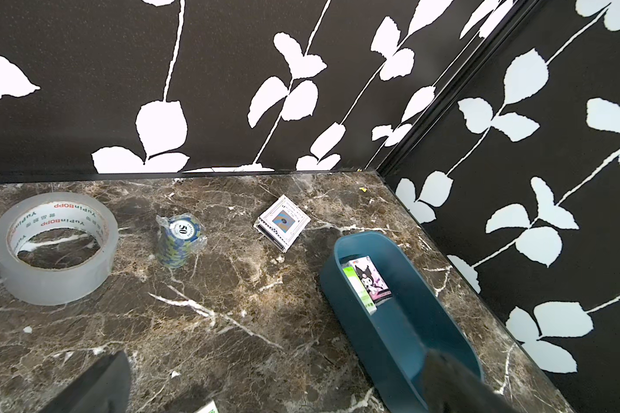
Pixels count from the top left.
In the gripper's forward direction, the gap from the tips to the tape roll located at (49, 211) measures 20.8cm.
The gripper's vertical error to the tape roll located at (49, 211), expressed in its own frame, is 6.1cm down.
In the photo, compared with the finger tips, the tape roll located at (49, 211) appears higher.
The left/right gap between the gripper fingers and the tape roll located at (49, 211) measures 24.4cm left.
